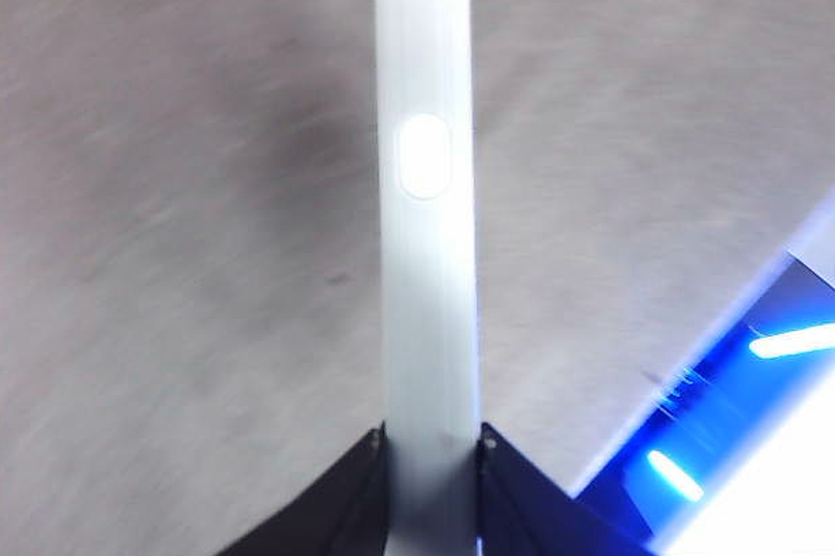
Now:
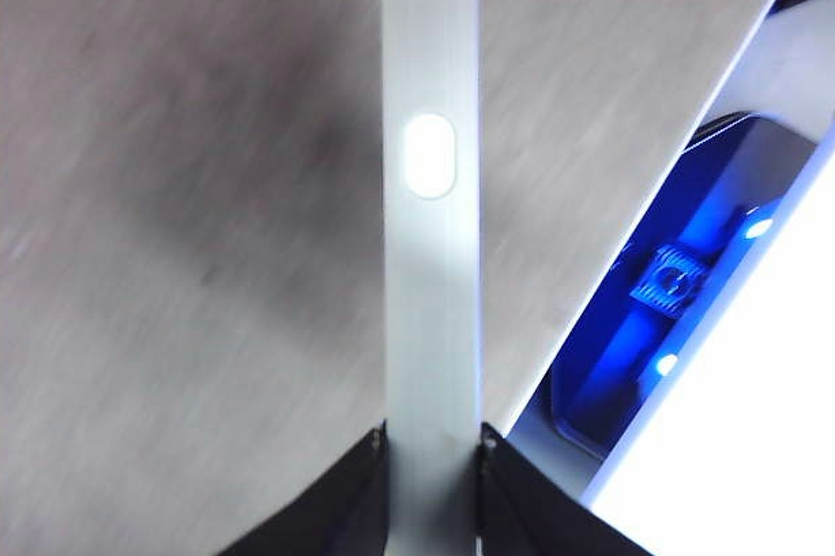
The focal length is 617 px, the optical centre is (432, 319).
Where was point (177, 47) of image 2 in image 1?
[350, 71]
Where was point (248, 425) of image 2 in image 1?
[338, 427]
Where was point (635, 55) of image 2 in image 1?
[759, 160]
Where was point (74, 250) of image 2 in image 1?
[205, 231]
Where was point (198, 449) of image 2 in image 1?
[283, 441]
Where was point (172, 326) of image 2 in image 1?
[285, 319]
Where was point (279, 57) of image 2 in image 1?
hidden
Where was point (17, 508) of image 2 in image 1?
[78, 472]
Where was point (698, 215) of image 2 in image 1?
hidden
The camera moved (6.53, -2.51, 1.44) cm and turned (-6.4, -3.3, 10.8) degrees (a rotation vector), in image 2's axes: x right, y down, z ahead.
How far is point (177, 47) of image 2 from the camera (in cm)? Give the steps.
Same point in image 1: (350, 71)
Lens distortion: small
Corrected for the turn = (350, 71) rotated by (6.4, 3.3, -10.8) degrees = (329, 7)
Parallax in x = 329 - 177 = 152 px
Pixels from centre = 329 - 432 = -103 px
Depth = (focal length · move right - pixels from centre · move ahead) / parallax = (617 · 6.53 - (-103) · 1.44) / 152 = (4029.01 - (-148.32)) / 152 = 4177.33 / 152 = 27.5 cm
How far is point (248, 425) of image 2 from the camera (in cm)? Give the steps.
Same point in image 1: (338, 427)
Lens distortion: small
Corrected for the turn = (338, 427) rotated by (6.4, 3.3, -10.8) degrees = (390, 369)
Parallax in x = 390 - 248 = 142 px
Pixels from centre = 390 - 432 = -42 px
Depth = (focal length · move right - pixels from centre · move ahead) / parallax = (617 · 6.53 - (-42) · 1.44) / 142 = (4029.01 - (-60.48)) / 142 = 4089.49 / 142 = 28.8 cm
